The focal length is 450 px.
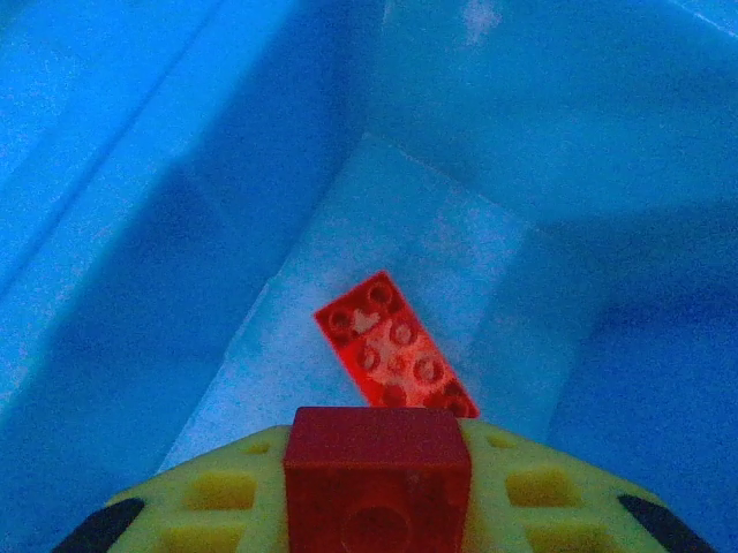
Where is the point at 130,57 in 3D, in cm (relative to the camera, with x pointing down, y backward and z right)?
(-3.9, -7.8, -4.2)

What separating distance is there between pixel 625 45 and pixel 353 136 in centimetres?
10.1

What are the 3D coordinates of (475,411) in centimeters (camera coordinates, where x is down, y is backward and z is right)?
(4.7, -16.2, 3.8)

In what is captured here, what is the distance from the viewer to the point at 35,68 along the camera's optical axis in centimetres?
18.7

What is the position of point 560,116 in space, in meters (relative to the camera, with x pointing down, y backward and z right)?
(-0.047, -0.129, 0.055)

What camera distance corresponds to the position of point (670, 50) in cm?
9.7

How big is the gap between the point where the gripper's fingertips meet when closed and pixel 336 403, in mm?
85

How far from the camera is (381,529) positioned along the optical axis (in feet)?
0.243

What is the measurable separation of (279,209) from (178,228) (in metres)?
0.055

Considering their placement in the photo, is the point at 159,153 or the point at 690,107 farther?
the point at 690,107

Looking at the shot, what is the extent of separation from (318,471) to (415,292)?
0.396ft

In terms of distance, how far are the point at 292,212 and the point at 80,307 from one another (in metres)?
0.091

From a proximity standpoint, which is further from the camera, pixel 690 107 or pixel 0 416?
pixel 690 107

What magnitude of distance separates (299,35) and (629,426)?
145 mm

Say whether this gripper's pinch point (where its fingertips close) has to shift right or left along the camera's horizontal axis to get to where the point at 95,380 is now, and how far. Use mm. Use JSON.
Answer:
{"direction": "left", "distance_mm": 56}

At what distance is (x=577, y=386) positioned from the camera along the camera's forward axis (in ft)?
0.589

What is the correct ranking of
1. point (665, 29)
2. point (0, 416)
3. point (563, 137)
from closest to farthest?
point (0, 416) < point (665, 29) < point (563, 137)

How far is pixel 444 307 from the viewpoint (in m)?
0.185

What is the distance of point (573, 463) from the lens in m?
0.072

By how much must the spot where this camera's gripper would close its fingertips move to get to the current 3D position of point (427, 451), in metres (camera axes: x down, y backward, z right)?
(-0.006, 0.017, 0.008)

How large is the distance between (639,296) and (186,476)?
6.60 inches

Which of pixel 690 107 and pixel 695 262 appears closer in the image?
pixel 690 107

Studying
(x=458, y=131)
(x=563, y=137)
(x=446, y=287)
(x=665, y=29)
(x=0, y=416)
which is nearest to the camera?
(x=0, y=416)

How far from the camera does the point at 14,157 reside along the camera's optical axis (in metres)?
0.181

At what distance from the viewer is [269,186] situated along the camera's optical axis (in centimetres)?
12.2

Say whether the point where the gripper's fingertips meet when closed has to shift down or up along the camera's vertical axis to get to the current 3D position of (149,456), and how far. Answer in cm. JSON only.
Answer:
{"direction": "down", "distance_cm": 2.3}

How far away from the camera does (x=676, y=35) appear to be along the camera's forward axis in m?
0.094
